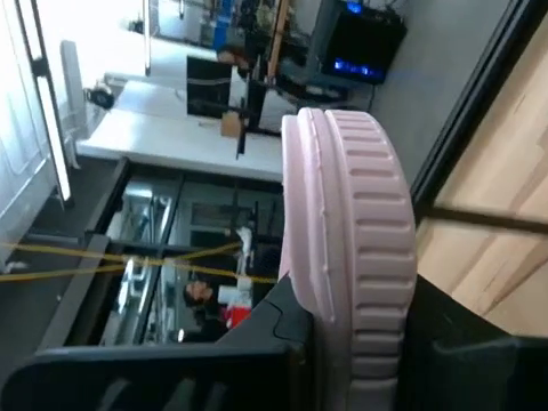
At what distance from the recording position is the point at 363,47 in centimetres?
262.1

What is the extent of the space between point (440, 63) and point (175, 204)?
13.356 feet

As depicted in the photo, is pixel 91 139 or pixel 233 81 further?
pixel 91 139

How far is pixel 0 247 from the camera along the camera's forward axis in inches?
162.36

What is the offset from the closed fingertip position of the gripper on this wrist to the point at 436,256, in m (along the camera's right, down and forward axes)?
(0.153, 0.036, 0.275)

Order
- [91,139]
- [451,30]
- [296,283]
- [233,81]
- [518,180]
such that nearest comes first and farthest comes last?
1. [296,283]
2. [518,180]
3. [451,30]
4. [233,81]
5. [91,139]

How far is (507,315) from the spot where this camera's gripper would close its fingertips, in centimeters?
16.8

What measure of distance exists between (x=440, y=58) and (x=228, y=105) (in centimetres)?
178.3

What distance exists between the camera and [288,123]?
91 millimetres

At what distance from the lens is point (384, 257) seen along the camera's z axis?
0.070 m

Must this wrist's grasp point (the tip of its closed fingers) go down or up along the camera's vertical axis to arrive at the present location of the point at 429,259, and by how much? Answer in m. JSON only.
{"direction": "down", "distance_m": 0.042}

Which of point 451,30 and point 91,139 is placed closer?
point 451,30

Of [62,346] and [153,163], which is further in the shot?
[153,163]

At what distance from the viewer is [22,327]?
12.342 ft

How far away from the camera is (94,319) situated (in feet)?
13.048

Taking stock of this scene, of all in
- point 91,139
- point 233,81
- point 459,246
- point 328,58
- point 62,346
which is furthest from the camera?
point 91,139

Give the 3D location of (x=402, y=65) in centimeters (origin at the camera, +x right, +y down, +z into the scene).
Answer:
(93.0, -101.1, 258.2)

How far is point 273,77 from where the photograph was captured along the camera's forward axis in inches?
121.26

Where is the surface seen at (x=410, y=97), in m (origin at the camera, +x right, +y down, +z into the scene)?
(0.920, -0.727, 2.401)

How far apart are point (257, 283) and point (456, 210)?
8.827ft

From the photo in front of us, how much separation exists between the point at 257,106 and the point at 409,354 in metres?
3.280

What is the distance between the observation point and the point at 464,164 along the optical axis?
1.166 feet

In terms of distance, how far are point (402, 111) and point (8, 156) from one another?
12.523 feet

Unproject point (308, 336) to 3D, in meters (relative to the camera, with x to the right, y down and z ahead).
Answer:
(0.006, 0.022, 0.061)

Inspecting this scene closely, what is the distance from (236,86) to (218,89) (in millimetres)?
162

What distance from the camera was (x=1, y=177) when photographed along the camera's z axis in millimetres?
3912

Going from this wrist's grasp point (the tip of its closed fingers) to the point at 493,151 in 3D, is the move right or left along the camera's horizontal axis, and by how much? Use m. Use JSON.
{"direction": "right", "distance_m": 0.177}
